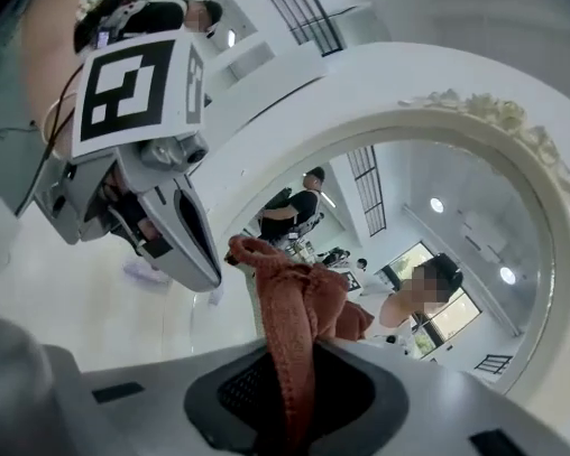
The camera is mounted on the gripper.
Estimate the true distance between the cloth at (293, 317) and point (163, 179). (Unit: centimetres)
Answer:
12.5 centimetres
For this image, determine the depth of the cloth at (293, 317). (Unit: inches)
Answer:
3.3 inches
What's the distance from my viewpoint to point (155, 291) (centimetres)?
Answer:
34.6 centimetres
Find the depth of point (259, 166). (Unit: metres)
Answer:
0.381 metres
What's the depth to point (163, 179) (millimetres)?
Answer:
108 millimetres
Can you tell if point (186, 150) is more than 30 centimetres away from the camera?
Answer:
no
